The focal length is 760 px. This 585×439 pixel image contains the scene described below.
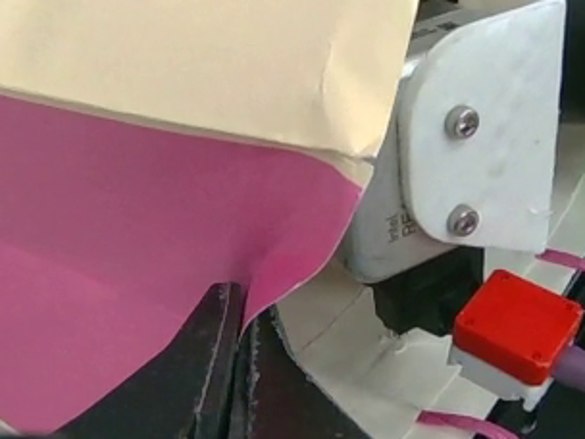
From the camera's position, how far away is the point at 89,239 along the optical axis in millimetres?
158

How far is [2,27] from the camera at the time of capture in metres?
0.145

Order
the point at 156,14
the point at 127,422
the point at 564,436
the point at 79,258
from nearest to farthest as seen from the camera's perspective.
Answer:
the point at 127,422 → the point at 156,14 → the point at 79,258 → the point at 564,436

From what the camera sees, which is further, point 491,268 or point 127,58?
point 491,268

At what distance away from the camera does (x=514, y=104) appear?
13.1cm

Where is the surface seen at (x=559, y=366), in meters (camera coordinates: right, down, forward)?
(0.052, 0.028, 0.148)

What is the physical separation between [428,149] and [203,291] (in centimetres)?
5.1

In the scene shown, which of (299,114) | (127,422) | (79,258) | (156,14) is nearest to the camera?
(127,422)

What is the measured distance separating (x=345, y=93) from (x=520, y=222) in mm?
50

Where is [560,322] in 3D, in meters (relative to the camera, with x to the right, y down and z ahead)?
(0.050, 0.019, 0.142)

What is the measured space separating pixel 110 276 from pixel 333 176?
0.070 metres

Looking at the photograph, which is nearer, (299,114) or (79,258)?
(299,114)

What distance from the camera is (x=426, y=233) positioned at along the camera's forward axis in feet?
0.442

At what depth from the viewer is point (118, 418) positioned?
83mm

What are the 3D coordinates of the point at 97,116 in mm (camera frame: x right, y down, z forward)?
(-34, -18, 132)

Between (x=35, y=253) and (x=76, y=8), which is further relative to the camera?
(x=35, y=253)

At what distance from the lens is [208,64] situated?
122 millimetres

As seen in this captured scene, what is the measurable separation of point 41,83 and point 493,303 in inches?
3.69

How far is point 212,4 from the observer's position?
0.127m

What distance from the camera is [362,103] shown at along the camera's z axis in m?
0.109

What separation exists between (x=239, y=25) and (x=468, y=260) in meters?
0.068

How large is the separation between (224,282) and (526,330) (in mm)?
57

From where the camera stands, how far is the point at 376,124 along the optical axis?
107 millimetres
